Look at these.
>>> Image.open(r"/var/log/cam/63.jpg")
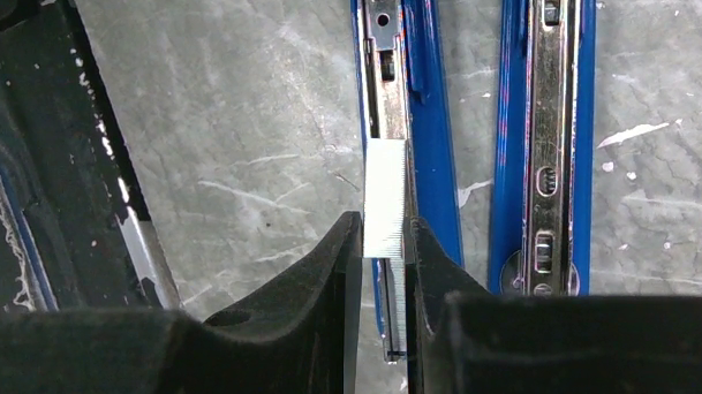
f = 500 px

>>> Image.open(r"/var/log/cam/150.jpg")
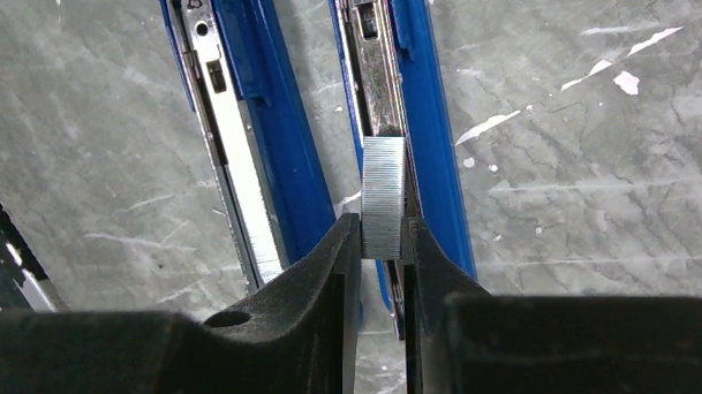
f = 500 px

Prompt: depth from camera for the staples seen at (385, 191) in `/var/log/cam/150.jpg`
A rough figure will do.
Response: 6 inches

